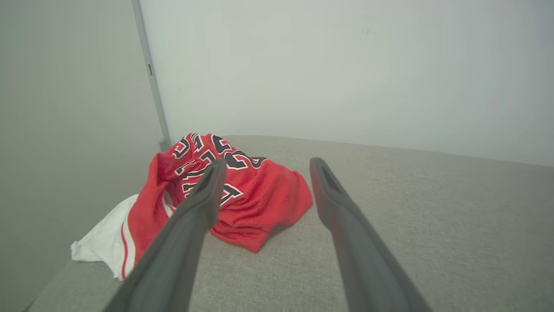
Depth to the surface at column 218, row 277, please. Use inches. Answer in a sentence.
The camera sees the surface at column 218, row 277 at a depth of 8.8 in.
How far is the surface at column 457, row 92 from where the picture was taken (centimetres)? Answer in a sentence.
Looking through the camera, the surface at column 457, row 92 is about 55.2 cm away.
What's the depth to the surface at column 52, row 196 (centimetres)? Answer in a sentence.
The surface at column 52, row 196 sits 50.3 cm from the camera.
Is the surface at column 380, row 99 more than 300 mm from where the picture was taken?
yes
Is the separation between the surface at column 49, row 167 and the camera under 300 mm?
no
